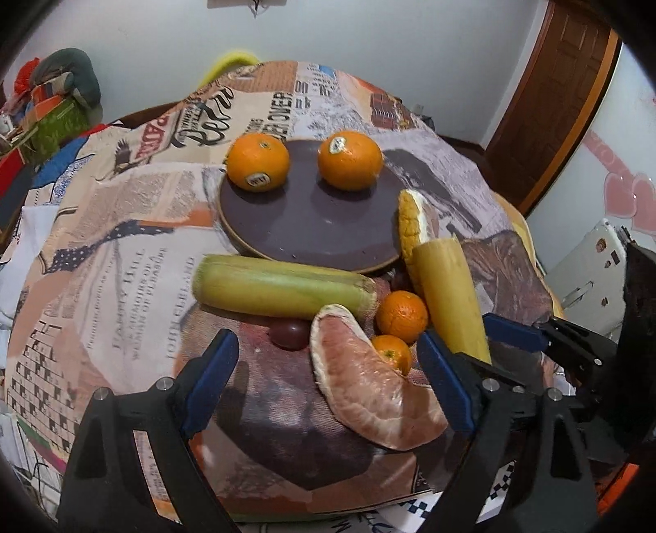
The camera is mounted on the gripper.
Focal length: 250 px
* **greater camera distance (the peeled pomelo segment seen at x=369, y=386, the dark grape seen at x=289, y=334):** The dark grape
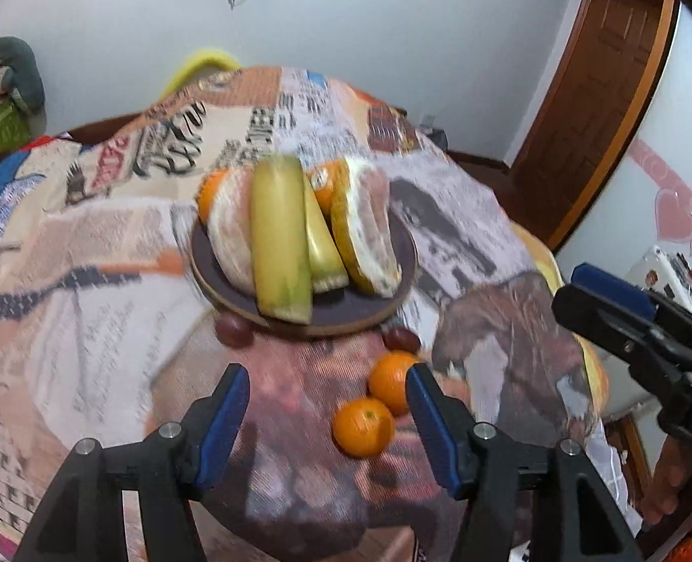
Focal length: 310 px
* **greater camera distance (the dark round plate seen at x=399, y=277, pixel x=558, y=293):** The dark round plate seen at x=399, y=277
